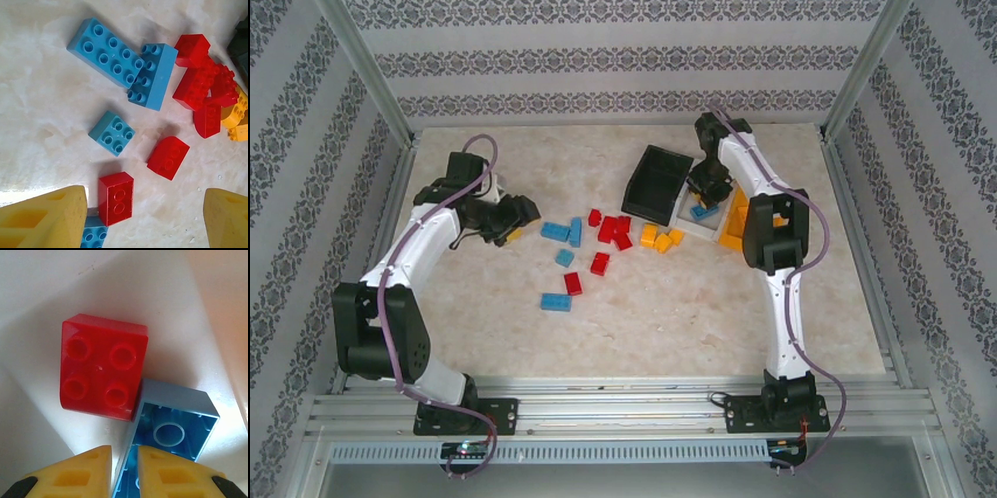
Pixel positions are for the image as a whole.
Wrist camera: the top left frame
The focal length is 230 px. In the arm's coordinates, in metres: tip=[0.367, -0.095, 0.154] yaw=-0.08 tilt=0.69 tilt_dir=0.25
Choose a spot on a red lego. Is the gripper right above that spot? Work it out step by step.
Red lego: at (116, 197)
Going straight down, the gripper lands at: (47, 122)
Offset right in the image ≈ 0.055 m
Offset up in the image ≈ -0.087 m
Image right, in the arm's axes = (cos(yaw), sin(yaw)) = (cos(-0.08), sin(-0.08)) = (0.997, -0.080)
Image up, in the arm's axes = (-sin(yaw), cos(yaw)) = (0.080, 0.997)
Move = offset right × image right + offset up × image up = 0.055 × (0.997, -0.080) + (-0.087) × (0.080, 0.997) = (0.048, -0.091) m
New position = tip + move = (0.367, -0.095) + (0.048, -0.091) = (0.415, -0.186) m
Length of the move = √(0.048² + (-0.091)²) = 0.103 m
Lined up (within 0.02 m)? 0.103 ≥ 0.02, so no
